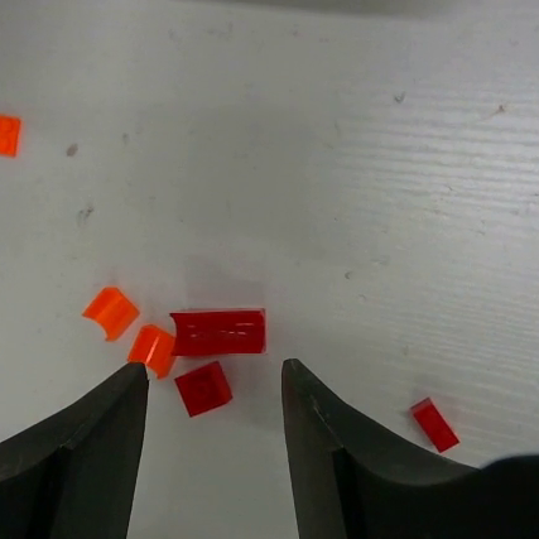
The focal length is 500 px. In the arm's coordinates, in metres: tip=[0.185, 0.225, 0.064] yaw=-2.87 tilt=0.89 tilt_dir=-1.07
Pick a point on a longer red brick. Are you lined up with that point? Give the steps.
Longer red brick: at (217, 331)
Going straight down, the gripper lands at: (245, 356)
Error right in the image ≈ -0.010 m
Error up in the image ≈ 0.009 m
Image right, in the arm's axes = (cos(yaw), sin(yaw)) = (cos(-2.87), sin(-2.87)) = (-0.963, -0.268)
Image up, in the arm's axes = (-sin(yaw), cos(yaw)) = (0.268, -0.963)
Move = error right × image right + error up × image up = -0.010 × (-0.963, -0.268) + 0.009 × (0.268, -0.963) = (0.012, -0.006) m
Goal = tip + move = (0.185, 0.225) + (0.012, -0.006) = (0.197, 0.219) m
Distance to move = √(0.012² + (-0.006)²) = 0.013 m
Lined up (within 0.02 m)? 0.013 < 0.02, so yes
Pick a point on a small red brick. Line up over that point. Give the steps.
Small red brick: at (205, 386)
Going straight down, the gripper lands at: (245, 356)
Error right in the image ≈ -0.016 m
Error up in the image ≈ -0.011 m
Image right, in the arm's axes = (cos(yaw), sin(yaw)) = (cos(-2.87), sin(-2.87)) = (-0.963, -0.268)
Image up, in the arm's axes = (-sin(yaw), cos(yaw)) = (0.268, -0.963)
Move = error right × image right + error up × image up = -0.016 × (-0.963, -0.268) + (-0.011) × (0.268, -0.963) = (0.012, 0.015) m
Goal = tip + move = (0.185, 0.225) + (0.012, 0.015) = (0.197, 0.240) m
Distance to move = √(0.012² + 0.015²) = 0.019 m
Lined up already (within 0.02 m)? 0.019 < 0.02, so yes
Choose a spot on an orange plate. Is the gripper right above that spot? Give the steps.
Orange plate: at (3, 135)
Going straight down, the gripper lands at: (245, 356)
Error right in the image ≈ -0.107 m
Error up in the image ≈ 0.093 m
Image right, in the arm's axes = (cos(yaw), sin(yaw)) = (cos(-2.87), sin(-2.87)) = (-0.963, -0.268)
Image up, in the arm's axes = (-sin(yaw), cos(yaw)) = (0.268, -0.963)
Move = error right × image right + error up × image up = -0.107 × (-0.963, -0.268) + 0.093 × (0.268, -0.963) = (0.128, -0.061) m
Goal = tip + move = (0.185, 0.225) + (0.128, -0.061) = (0.313, 0.164) m
Distance to move = √(0.128² + (-0.061)²) = 0.142 m
Lined up (within 0.02 m)? 0.142 ≥ 0.02, so no
